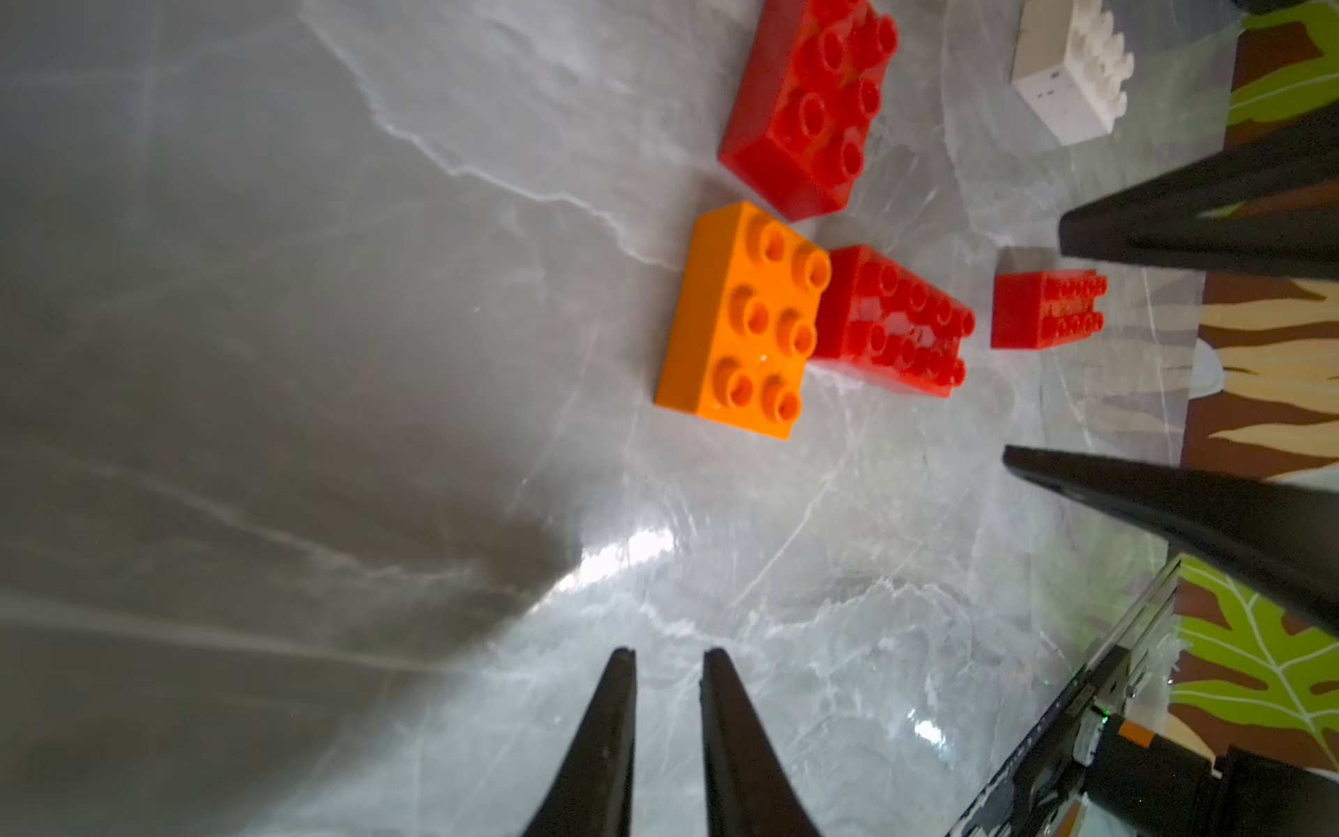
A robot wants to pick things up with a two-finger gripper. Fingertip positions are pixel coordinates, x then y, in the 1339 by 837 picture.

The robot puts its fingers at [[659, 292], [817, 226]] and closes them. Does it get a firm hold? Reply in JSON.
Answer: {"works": false, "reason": "blocked"}

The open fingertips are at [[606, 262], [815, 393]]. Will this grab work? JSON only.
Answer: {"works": true}

